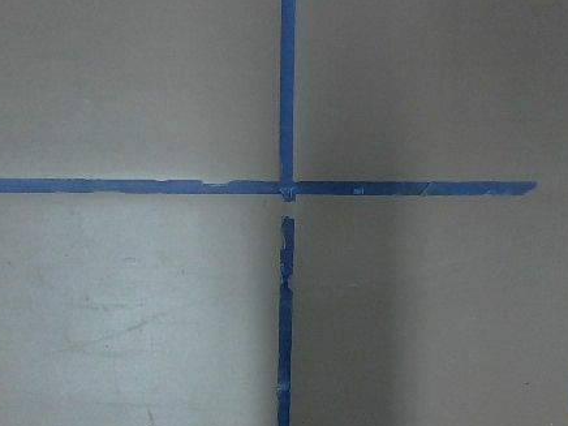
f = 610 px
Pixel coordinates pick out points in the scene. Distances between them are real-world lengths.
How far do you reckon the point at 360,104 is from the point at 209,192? 12.4 centimetres
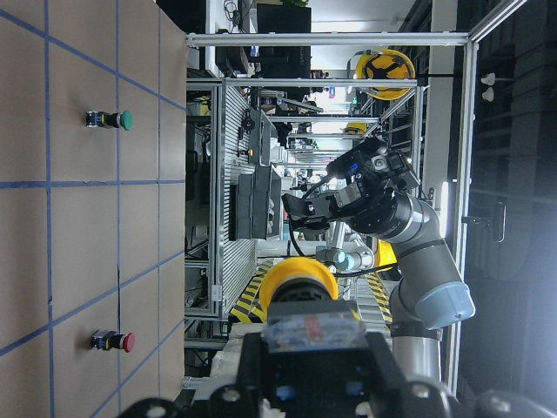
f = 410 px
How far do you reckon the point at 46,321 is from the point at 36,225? 15.6 centimetres
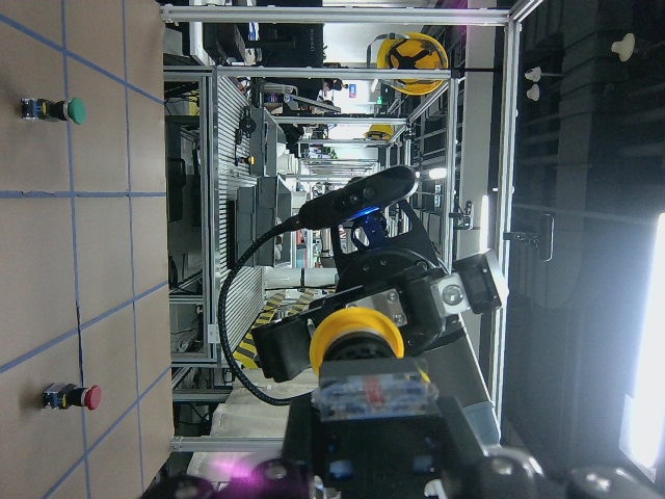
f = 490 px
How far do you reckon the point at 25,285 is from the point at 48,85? 30.9 centimetres
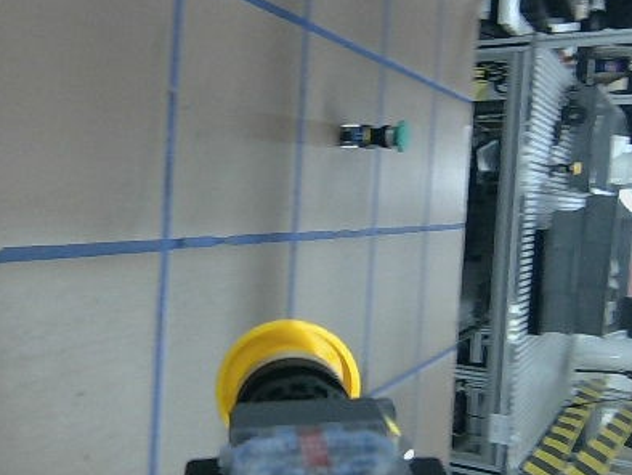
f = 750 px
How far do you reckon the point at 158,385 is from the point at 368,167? 48.9 centimetres
